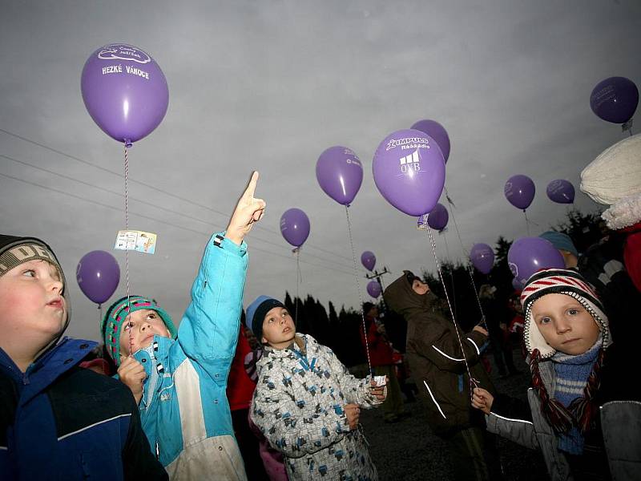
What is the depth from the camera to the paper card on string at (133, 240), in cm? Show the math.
Opposite edges: (115, 238), (156, 243)
Actual size across the line of sight ≈ 29.3 cm
Size in the image = sqrt((156 - 115)^2 + (243 - 238)^2) = 41 px
Focal length ≈ 310 px
Depth = focal length * actual size / size in the image = 310 * 29.3 / 41 = 221.5 cm
